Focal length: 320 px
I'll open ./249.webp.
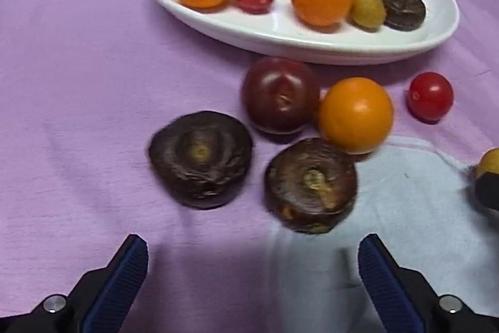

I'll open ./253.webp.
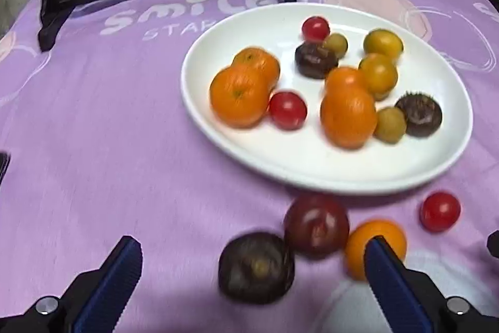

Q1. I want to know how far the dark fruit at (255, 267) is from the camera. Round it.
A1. Approximately 0.17m.

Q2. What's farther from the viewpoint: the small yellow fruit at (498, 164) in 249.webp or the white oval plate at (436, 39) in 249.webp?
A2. The more distant is the white oval plate.

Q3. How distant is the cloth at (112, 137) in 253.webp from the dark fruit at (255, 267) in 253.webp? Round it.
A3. Somewhere around 0.16m.

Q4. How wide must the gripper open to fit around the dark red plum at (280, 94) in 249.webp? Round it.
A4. Roughly 0.04m.

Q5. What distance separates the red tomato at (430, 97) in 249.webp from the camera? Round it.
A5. About 0.16m.

